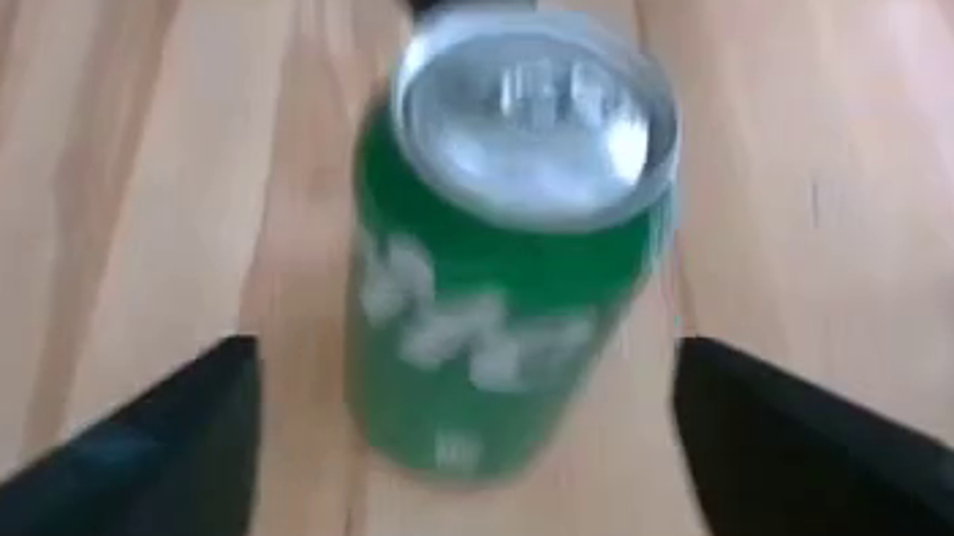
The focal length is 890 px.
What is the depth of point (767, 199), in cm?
31.4
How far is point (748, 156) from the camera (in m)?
0.326
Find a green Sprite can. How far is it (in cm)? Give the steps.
Pixel: (517, 134)
Edge pixels: (354, 164), (621, 310)
Size in the image = √((621 − 354)² + (310 − 164)²) = 304 px
Physical size ≈ 5.8 cm
Depth = focal length × physical size ÷ size in the image = 890 × 5.8 ÷ 304 = 17.0 cm
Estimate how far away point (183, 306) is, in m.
0.271
